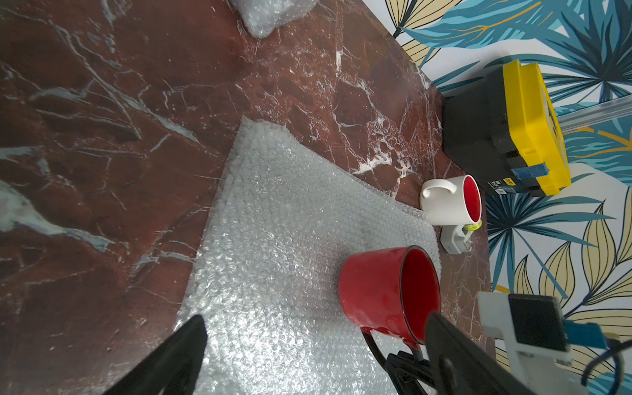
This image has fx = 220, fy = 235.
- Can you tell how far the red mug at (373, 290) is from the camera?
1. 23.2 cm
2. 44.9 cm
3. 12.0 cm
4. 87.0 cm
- 1
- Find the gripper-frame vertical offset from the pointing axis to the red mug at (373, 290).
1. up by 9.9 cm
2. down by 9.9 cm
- 2
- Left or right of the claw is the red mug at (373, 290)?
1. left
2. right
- 2
